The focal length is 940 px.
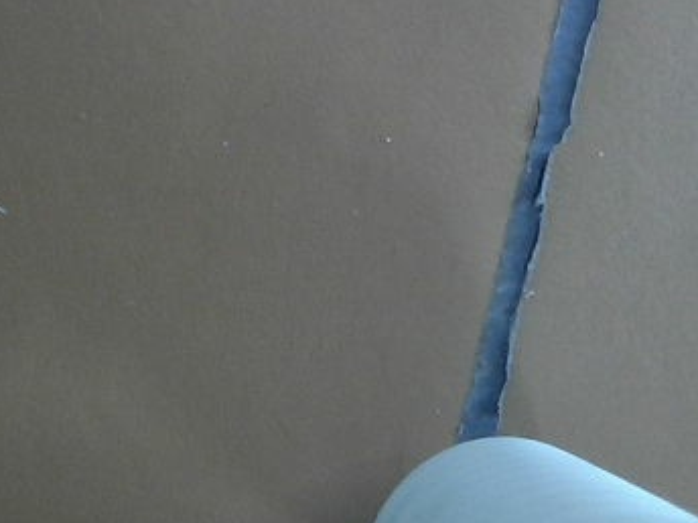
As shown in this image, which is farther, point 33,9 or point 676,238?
point 676,238

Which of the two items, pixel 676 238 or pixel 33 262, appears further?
pixel 676 238

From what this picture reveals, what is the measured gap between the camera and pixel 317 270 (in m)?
0.223

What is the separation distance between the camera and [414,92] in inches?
8.71

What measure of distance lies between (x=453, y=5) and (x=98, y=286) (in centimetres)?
10.6

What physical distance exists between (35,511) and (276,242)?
8.3 centimetres

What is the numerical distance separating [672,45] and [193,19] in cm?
11.5

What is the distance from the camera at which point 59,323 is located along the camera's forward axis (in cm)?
21.5

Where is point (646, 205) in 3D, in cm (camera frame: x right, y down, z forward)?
(7.3, -1.4, 23.3)

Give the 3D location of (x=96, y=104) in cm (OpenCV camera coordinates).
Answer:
(-5.7, -3.6, 21.1)

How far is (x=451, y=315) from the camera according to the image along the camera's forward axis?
229mm

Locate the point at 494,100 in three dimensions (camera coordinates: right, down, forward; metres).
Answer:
(0.035, -0.038, 0.224)

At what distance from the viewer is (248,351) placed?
223mm

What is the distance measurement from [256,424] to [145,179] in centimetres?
6.3

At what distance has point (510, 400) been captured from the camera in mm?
234

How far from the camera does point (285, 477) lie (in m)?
0.227

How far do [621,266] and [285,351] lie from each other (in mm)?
85

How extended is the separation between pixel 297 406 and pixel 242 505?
2.7 centimetres

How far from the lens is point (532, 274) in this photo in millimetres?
231

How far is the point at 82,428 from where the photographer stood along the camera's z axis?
0.219 m
